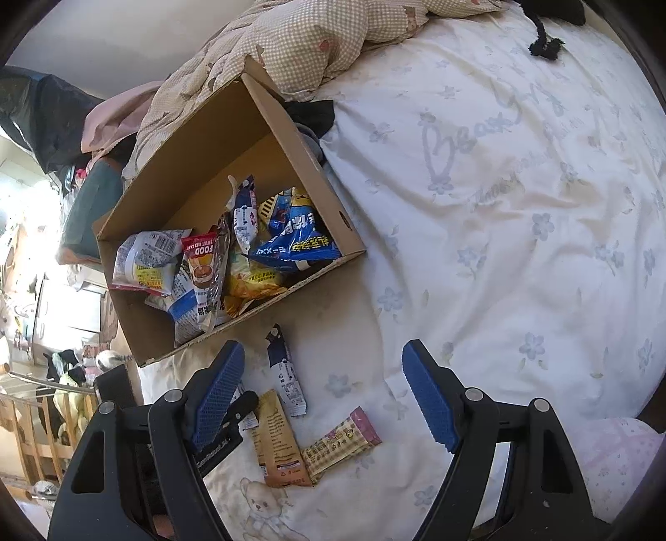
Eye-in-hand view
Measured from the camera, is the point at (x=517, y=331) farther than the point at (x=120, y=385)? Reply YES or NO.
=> YES
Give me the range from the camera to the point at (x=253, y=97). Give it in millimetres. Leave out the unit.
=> 156
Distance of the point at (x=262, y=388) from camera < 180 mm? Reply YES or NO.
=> NO
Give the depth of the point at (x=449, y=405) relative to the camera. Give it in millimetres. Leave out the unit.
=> 65
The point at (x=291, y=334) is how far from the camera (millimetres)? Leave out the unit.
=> 248
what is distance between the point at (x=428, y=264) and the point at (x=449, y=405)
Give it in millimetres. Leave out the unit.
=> 148
